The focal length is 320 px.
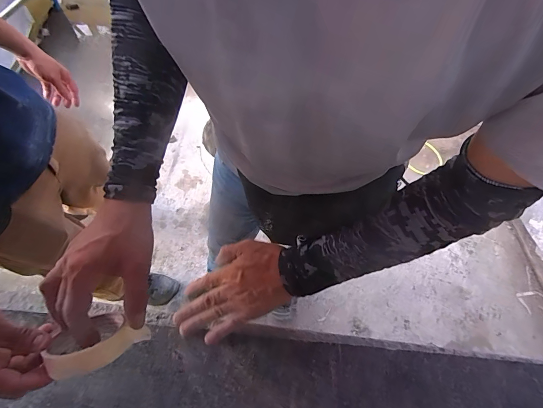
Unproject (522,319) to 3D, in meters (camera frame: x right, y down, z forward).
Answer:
(1.042, 0.480, 1.318)

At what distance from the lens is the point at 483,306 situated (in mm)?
1323

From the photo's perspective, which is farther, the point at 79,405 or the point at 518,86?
the point at 79,405

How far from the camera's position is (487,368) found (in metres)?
0.45

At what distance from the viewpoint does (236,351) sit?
43.9cm

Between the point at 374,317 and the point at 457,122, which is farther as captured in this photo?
the point at 374,317

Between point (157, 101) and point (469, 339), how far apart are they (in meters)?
1.41

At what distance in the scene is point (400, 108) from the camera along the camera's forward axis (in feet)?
0.73

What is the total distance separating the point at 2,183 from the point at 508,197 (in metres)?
0.72

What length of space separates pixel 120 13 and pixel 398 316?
1341mm

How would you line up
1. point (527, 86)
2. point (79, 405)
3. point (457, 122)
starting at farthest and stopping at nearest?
1. point (79, 405)
2. point (457, 122)
3. point (527, 86)

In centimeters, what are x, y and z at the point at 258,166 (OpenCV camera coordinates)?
(-1.6, -4.6, 38.8)

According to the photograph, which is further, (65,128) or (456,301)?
(456,301)

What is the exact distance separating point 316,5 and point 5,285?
5.545 feet

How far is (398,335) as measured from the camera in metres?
1.25

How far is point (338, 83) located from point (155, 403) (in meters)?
0.43

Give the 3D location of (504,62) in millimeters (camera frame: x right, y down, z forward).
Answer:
(126, -76, 172)

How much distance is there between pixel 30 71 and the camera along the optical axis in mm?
718

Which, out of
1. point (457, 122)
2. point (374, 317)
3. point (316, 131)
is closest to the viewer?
point (457, 122)

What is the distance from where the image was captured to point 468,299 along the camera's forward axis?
1.34 meters

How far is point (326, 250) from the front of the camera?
39.2 centimetres

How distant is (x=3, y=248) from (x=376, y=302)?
1232mm

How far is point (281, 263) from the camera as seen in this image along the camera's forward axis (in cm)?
42.5
